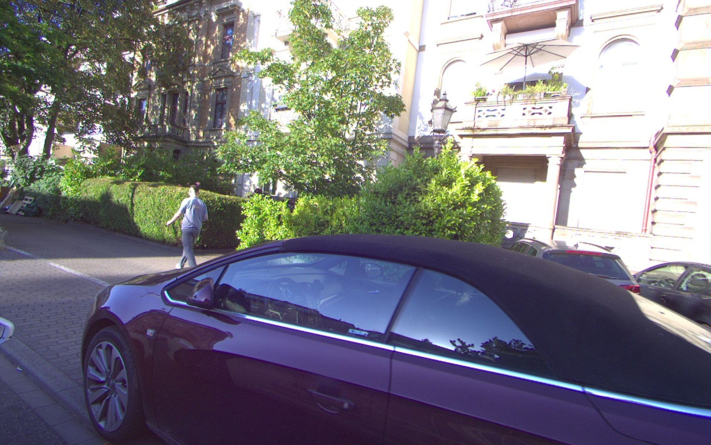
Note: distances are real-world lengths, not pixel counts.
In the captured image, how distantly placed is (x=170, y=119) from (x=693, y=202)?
85.6 feet

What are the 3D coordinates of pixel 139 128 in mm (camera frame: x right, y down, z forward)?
(-13806, -6378, 23220)

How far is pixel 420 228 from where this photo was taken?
6420 mm

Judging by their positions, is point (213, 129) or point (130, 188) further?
point (213, 129)

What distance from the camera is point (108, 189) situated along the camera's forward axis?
1189 cm

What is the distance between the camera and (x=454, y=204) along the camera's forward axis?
642cm

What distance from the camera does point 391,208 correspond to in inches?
266

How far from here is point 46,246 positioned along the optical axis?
9008mm

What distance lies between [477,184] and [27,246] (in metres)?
10.6

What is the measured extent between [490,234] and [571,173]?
554cm

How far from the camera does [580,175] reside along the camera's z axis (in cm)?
1178

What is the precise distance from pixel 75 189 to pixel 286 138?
8.76 m

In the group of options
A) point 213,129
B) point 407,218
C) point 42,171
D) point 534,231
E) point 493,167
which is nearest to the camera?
point 407,218

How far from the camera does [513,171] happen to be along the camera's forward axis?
13.0m

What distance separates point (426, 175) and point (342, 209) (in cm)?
179

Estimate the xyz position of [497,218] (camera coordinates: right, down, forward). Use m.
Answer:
(3.14, -0.30, 8.17)

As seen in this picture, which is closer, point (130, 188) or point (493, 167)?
point (130, 188)

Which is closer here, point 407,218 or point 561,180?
point 407,218

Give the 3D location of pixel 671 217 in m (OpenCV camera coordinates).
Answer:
(8.06, -0.38, 9.38)

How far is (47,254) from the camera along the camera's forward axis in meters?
8.15

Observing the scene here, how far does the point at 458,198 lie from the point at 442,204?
519 millimetres

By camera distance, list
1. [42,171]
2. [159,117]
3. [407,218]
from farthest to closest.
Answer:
[159,117], [42,171], [407,218]

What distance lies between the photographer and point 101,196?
12.1 meters
